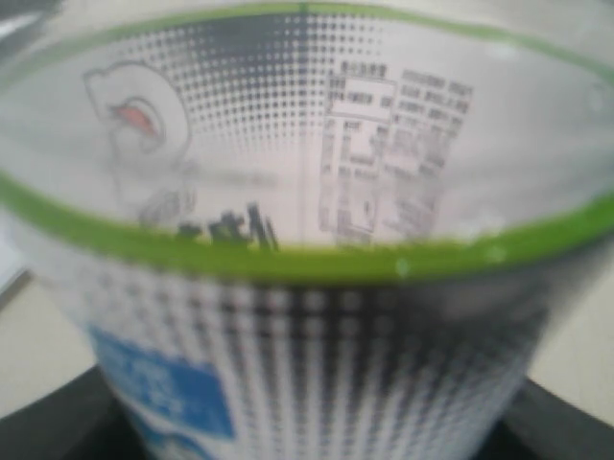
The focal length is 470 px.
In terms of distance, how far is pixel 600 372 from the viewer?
0.17 m

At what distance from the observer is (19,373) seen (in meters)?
0.19

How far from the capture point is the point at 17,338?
0.657 ft

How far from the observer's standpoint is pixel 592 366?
0.18 m
